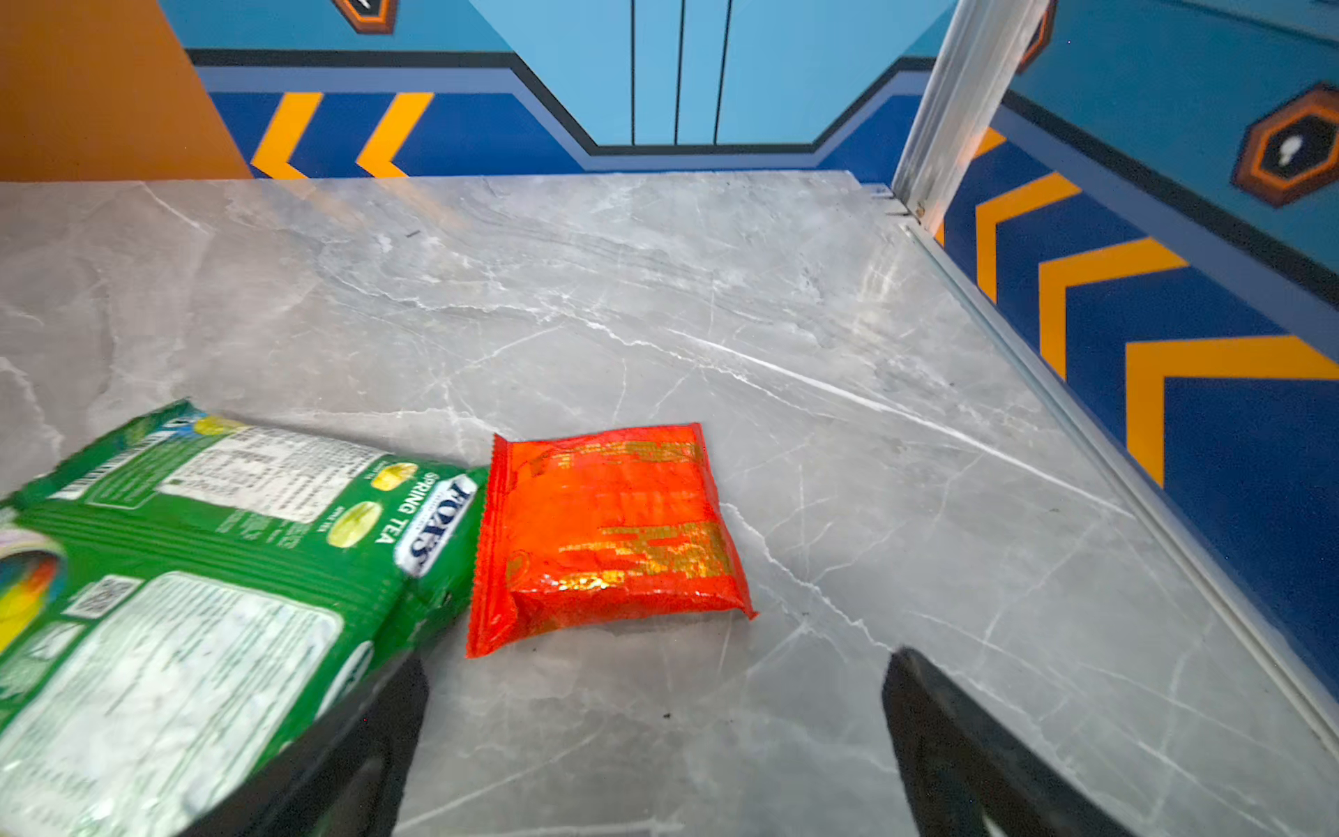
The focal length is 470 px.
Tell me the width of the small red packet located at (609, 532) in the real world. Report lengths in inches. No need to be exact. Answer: My estimate is 4 in.
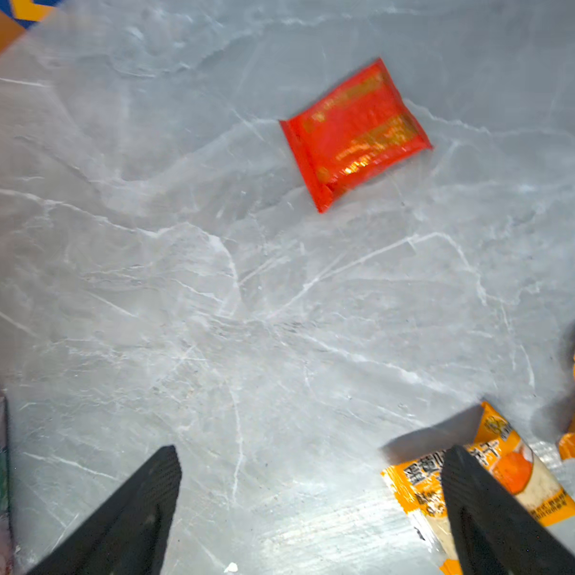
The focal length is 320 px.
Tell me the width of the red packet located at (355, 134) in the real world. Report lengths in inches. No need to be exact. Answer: My estimate is 4 in.
